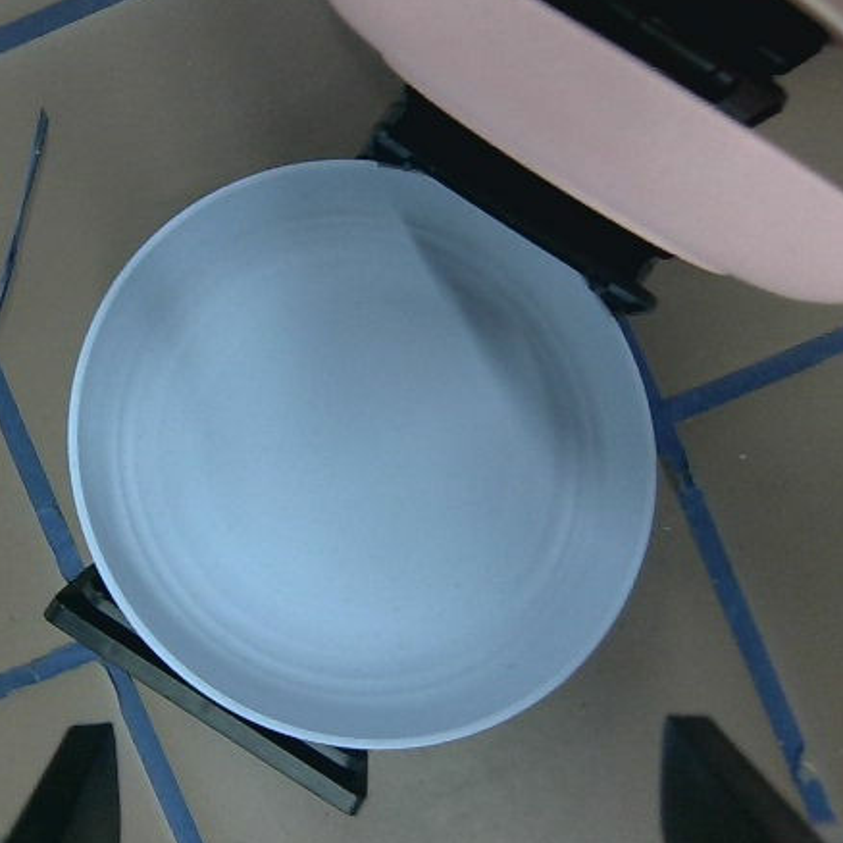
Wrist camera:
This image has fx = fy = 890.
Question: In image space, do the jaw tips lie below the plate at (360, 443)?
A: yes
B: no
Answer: A

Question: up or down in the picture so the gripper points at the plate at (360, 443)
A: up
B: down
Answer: A

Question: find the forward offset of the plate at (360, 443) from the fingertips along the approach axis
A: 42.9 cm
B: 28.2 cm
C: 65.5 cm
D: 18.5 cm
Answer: D

